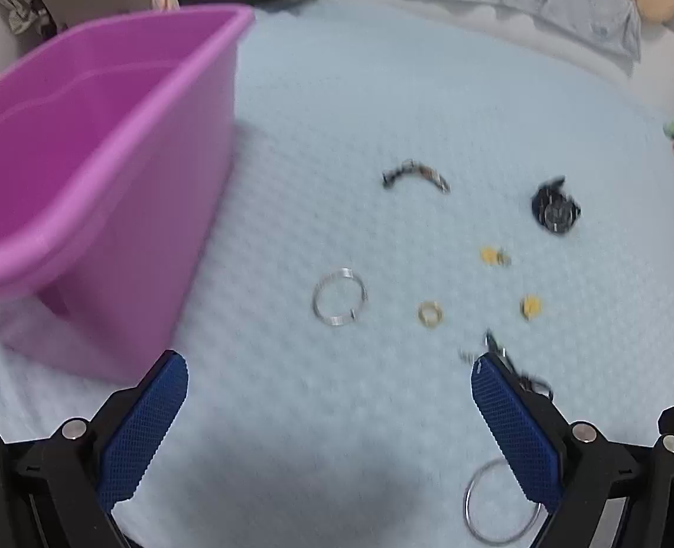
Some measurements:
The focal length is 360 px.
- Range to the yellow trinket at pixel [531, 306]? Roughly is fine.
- 328 mm
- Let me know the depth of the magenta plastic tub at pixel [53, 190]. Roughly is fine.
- 312 mm
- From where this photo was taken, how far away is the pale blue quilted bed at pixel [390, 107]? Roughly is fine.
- 531 mm
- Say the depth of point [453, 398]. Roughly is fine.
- 268 mm
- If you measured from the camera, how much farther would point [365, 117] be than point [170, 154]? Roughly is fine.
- 311 mm
